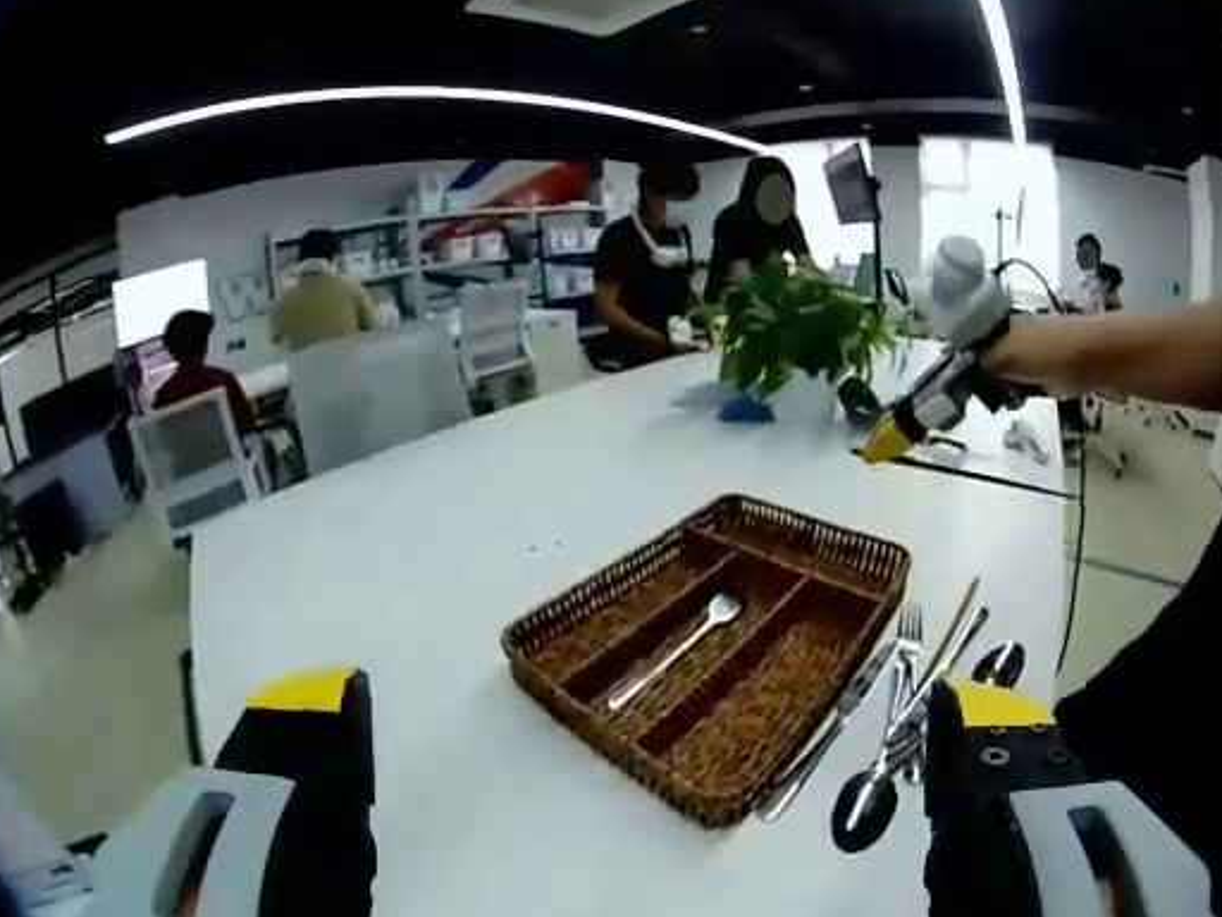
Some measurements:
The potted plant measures 27.7 cm across.
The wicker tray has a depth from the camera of 37.1 cm.
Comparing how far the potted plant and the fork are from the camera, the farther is the potted plant.
